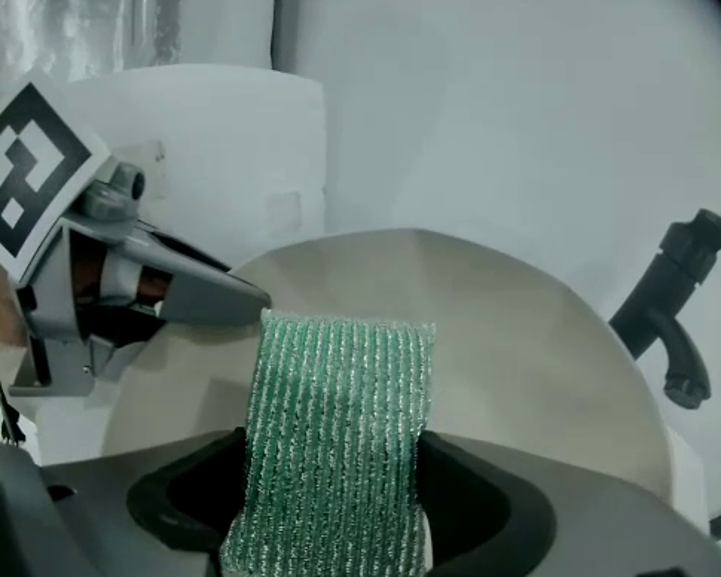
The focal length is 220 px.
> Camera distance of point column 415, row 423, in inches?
3.0 inches or so.
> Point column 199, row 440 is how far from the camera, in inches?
I'd estimate 2.0 inches.
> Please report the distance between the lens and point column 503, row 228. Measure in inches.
It's about 9.3 inches away.
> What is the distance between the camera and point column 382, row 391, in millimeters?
81 millimeters from the camera.
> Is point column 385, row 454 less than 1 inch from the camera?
no
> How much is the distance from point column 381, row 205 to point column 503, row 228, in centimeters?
Looks like 15.7 centimeters.
